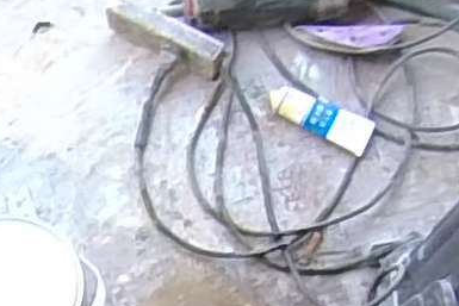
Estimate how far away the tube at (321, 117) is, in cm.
103.3
